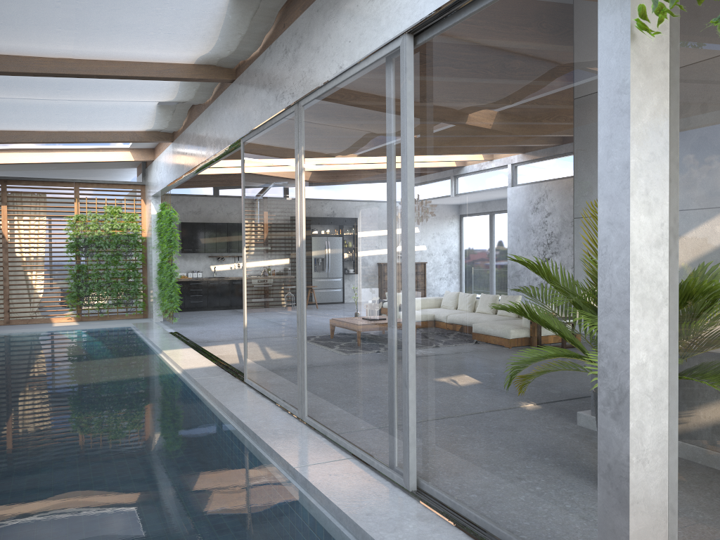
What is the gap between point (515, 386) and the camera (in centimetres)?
299

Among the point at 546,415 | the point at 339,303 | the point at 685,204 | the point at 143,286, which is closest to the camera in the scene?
the point at 685,204

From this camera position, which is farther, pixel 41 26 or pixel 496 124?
pixel 41 26

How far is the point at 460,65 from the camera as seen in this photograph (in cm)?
334

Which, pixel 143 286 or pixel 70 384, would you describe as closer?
pixel 70 384

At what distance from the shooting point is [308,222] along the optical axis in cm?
517

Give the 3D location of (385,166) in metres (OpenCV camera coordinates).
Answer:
(0.16, -0.65, 3.94)

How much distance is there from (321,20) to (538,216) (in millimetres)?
2814

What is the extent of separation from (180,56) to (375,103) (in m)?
3.48

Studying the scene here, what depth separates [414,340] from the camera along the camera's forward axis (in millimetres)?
3728

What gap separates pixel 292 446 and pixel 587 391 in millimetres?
2660

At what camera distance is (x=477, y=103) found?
3.21 m

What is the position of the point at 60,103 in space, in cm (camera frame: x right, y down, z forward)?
(-417, -231, 867)

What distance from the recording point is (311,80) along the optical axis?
5009 millimetres

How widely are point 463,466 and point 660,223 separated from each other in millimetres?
1721

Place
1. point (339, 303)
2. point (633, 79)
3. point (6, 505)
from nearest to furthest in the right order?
point (633, 79) → point (6, 505) → point (339, 303)

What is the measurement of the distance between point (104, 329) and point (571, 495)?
1184cm

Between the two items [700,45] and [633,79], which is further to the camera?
[700,45]

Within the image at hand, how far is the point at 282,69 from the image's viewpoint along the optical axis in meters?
5.63

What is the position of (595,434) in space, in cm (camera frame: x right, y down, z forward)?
(96, 67, 254)

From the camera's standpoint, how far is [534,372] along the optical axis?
2867mm

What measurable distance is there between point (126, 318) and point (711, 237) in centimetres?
1361

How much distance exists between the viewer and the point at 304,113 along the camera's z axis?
5.21 meters
